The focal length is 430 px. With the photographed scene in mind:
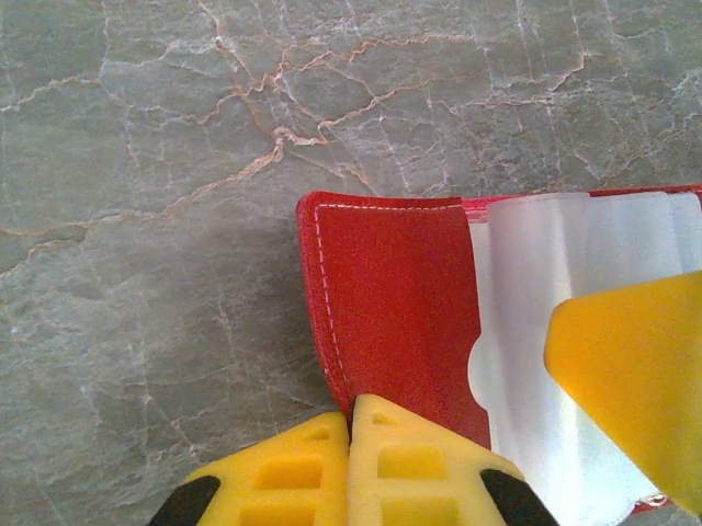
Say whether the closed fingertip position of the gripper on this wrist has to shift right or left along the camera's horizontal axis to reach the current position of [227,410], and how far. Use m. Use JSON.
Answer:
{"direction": "left", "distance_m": 0.032}

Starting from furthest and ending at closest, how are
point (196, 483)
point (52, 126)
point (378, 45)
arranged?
point (378, 45), point (52, 126), point (196, 483)

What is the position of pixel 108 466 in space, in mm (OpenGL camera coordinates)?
(-58, -49, -104)

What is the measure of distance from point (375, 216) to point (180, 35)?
6.9 cm

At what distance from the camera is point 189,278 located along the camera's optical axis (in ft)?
0.360

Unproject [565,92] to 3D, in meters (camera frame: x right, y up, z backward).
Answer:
(0.072, 0.057, -0.141)

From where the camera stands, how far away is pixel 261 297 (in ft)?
0.375

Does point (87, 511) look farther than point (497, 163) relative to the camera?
No

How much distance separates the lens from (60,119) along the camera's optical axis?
10.3 centimetres

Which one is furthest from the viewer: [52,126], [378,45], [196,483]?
[378,45]

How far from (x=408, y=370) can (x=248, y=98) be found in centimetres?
8.3

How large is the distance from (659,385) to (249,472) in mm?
62

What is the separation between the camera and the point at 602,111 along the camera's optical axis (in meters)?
0.145

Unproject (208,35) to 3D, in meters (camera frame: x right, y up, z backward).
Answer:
(-0.036, 0.060, -0.112)

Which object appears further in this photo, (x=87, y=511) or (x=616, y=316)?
(x=87, y=511)

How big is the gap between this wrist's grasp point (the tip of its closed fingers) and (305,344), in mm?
29

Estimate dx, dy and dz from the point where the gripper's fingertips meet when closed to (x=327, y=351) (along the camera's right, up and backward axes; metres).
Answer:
(-0.005, 0.015, -0.005)

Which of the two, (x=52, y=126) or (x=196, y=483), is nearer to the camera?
(x=196, y=483)

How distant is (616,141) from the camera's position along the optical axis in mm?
146

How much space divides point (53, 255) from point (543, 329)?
4.93 inches

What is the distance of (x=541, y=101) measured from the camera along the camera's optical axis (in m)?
0.138

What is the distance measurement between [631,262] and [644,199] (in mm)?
21

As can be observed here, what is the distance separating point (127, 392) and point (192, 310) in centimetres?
2.5

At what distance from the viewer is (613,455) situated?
115 millimetres

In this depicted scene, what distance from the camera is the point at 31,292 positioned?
10.1 cm

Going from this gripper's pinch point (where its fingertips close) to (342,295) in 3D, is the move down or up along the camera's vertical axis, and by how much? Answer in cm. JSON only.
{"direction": "up", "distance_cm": 2.7}

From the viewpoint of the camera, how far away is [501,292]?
0.390 feet
